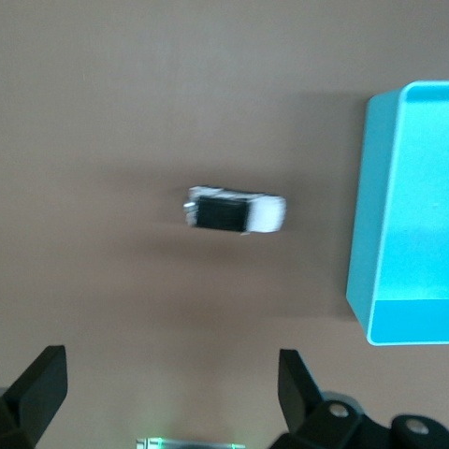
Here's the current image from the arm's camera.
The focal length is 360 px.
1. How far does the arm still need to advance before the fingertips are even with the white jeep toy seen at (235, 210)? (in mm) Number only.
293
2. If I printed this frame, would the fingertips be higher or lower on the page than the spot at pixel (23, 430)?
higher
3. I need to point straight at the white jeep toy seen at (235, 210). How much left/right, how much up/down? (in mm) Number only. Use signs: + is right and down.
+58, -45
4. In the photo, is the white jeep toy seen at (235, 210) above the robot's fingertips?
yes
